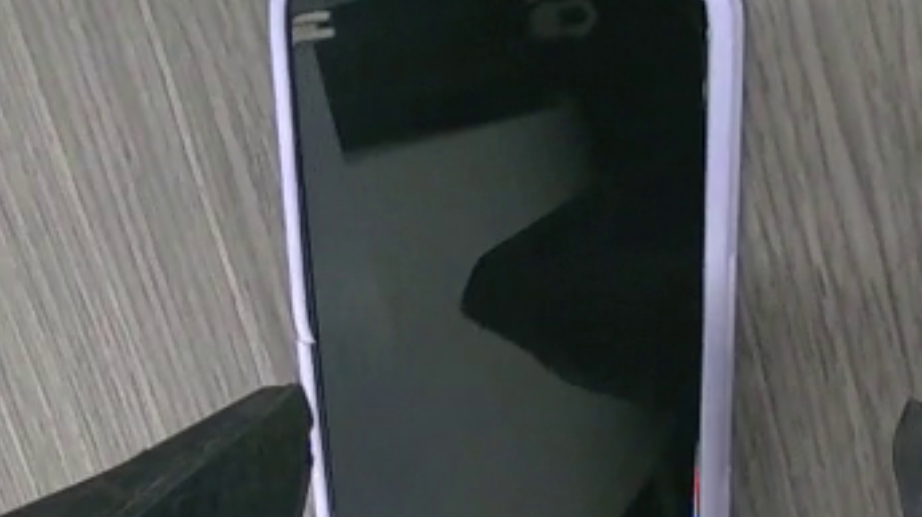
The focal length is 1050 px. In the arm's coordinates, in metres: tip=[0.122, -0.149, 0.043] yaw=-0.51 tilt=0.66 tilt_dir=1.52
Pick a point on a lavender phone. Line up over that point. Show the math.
Lavender phone: at (507, 354)
Where the gripper would land: (647, 371)
Gap right in the picture ≈ -0.024 m
Gap up in the picture ≈ 0.000 m
Picture right, in the arm's axes = (cos(yaw), sin(yaw)) = (cos(-0.51), sin(-0.51)) = (0.873, -0.488)
Picture up, in the arm's axes = (-sin(yaw), cos(yaw)) = (0.488, 0.873)
Move = gap right * picture right + gap up * picture up = -0.024 * (0.873, -0.488) + 0.000 * (0.488, 0.873) = (-0.021, 0.012) m
New position = tip + move = (0.122, -0.149) + (-0.021, 0.012) = (0.101, -0.137) m
Length of the move = sqrt((-0.021)^2 + 0.012^2) = 0.024 m
Lined up before the move (within 0.02 m)? 0.024 >= 0.02, so no
